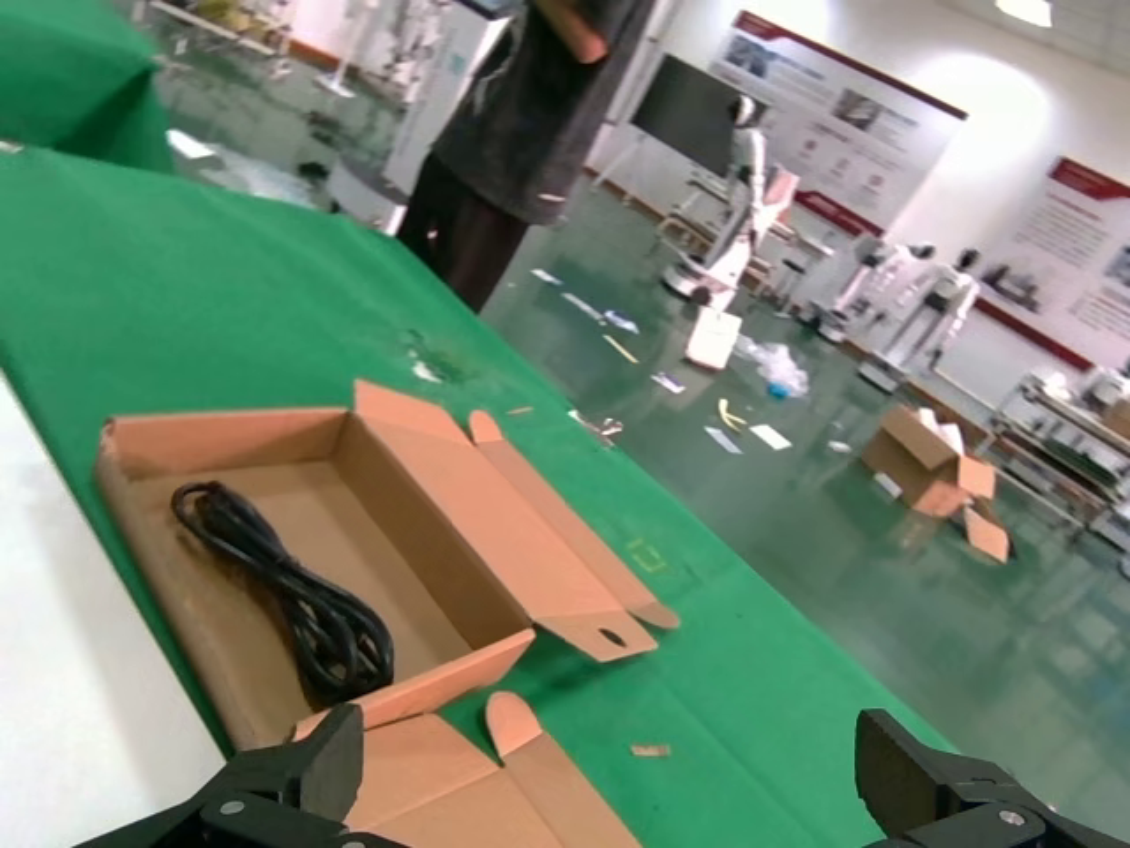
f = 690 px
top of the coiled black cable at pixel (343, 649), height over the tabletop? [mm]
44 millimetres

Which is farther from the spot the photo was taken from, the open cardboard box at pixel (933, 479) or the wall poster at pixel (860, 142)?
the wall poster

